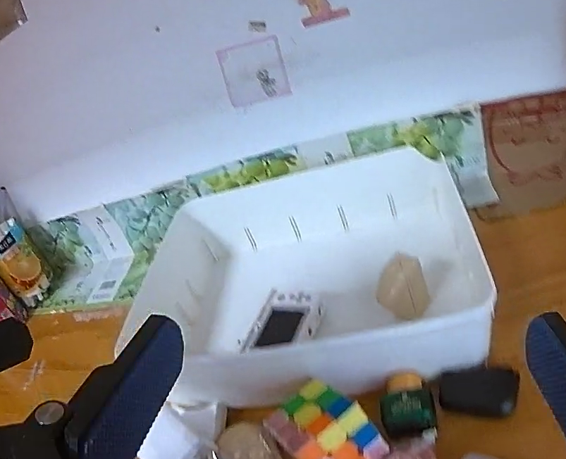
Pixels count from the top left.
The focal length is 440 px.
Compute the depth difference, the tan wooden block located at (404,287) minus the dark green bottle located at (407,405). In millimeters, please.
72 millimetres.
Report the depth difference of the surface at (38,246) with respect to the black case located at (477,391). In millimeters, please.
415 millimetres.
How far off is the surface at (99,243) from the dark green bottle located at (407,405) in millimeters?
543 millimetres.
